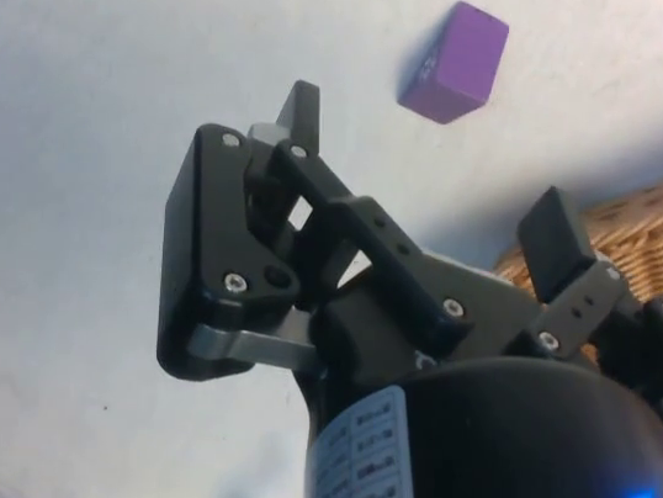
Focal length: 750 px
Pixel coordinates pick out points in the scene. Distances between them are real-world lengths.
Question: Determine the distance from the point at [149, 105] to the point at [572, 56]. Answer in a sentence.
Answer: I get 21.6 cm.

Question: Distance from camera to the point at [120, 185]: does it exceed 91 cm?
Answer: no

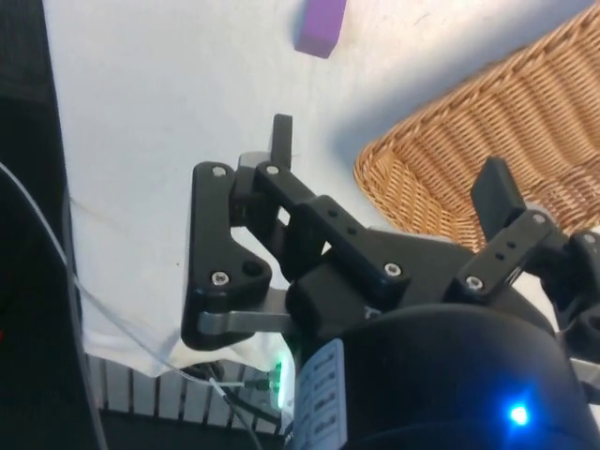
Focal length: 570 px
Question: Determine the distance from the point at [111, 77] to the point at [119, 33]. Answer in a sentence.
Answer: I get 4.4 cm.

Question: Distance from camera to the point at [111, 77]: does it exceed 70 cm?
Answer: no

